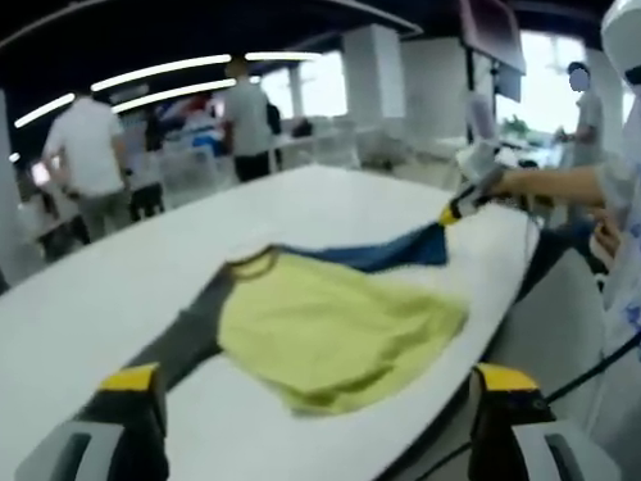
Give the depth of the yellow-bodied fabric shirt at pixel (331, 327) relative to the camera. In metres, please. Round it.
0.4

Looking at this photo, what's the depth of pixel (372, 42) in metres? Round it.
3.6

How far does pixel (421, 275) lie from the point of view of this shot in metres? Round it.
0.5

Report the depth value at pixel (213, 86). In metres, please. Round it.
5.0

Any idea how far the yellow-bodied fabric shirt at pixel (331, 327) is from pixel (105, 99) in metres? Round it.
6.4

